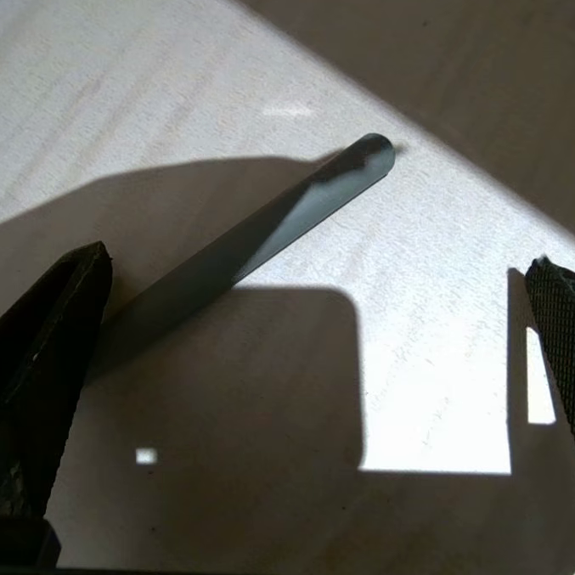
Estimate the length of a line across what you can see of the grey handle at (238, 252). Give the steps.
Physical size ≈ 1.2 cm
Opposite edges: (224, 232), (252, 272)
Size in the image = √((252 − 224)² + (272 − 232)²) = 49 px
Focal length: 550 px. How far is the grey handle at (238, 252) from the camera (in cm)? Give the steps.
Depth = focal length × physical size / size in the image = 550 × 1.2 / 49 = 13.5 cm
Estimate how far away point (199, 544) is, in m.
0.125
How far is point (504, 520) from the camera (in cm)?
12.7
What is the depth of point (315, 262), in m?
0.139
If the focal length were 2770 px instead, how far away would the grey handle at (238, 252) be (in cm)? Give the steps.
Depth = focal length × physical size / size in the image = 2770 × 1.2 / 49 = 67.8 cm
